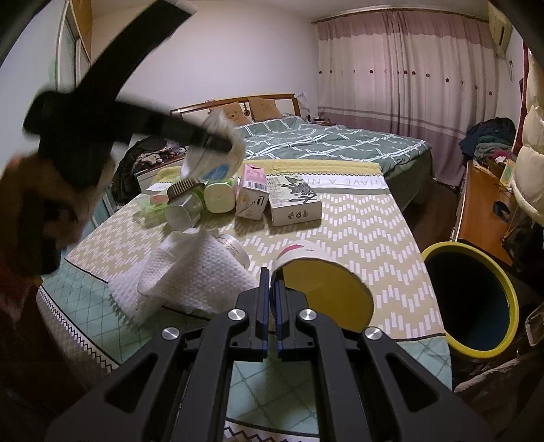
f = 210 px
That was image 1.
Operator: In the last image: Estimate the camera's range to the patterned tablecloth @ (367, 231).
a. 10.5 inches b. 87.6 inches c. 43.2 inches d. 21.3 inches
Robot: a.
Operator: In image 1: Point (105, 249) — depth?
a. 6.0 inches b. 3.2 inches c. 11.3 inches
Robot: c.
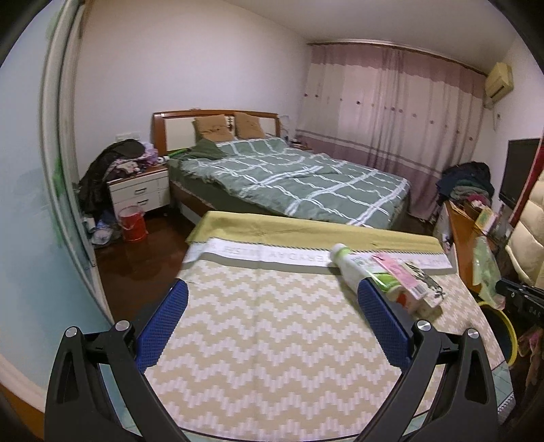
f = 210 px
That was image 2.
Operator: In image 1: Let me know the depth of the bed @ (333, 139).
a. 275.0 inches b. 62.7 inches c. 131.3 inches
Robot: b.
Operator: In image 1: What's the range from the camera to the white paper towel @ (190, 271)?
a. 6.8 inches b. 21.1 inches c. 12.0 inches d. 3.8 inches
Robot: a.
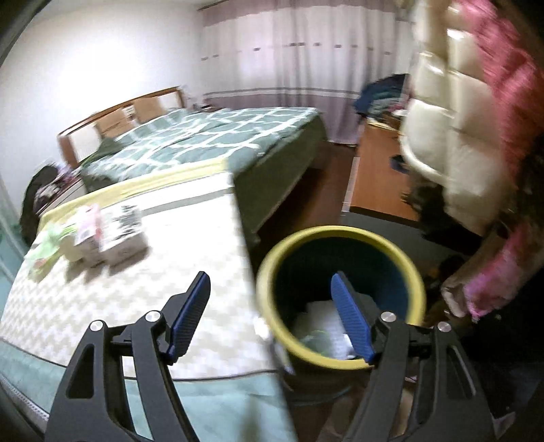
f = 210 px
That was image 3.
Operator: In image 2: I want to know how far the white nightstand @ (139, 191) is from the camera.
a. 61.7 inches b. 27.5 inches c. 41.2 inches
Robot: a.
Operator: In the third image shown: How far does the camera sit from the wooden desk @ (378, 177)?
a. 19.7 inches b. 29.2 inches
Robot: b.
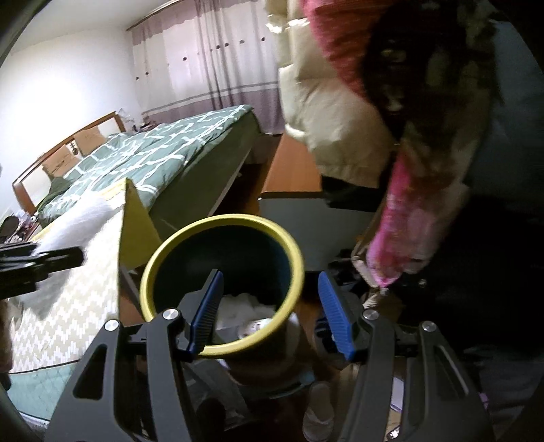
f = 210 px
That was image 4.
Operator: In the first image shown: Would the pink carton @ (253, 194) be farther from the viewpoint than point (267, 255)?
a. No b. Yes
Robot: b.
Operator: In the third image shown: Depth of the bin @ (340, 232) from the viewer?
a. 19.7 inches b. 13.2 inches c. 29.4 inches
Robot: b.
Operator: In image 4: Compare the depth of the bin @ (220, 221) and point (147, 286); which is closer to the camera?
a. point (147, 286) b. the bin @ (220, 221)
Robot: a.
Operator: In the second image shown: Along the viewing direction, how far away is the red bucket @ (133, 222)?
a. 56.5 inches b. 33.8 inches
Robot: a.
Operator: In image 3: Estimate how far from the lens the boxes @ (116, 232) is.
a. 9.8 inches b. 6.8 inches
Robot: a.
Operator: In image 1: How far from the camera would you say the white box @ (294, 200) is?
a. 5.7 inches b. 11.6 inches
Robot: b.
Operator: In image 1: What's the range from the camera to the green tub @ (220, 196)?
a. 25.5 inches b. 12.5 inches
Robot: b.
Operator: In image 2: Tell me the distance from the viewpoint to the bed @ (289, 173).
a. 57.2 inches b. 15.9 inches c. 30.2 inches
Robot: a.
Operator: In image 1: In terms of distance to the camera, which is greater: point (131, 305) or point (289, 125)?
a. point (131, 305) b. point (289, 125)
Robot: b.
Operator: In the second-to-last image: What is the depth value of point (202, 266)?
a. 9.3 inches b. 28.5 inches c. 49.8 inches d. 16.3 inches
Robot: a.
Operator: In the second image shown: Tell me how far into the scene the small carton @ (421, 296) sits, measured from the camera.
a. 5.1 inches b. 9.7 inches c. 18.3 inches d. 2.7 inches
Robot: b.
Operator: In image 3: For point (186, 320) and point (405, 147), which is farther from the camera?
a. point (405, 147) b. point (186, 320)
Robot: a.
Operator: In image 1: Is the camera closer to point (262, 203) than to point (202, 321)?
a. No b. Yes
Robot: a.
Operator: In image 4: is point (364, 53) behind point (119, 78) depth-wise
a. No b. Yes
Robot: a.
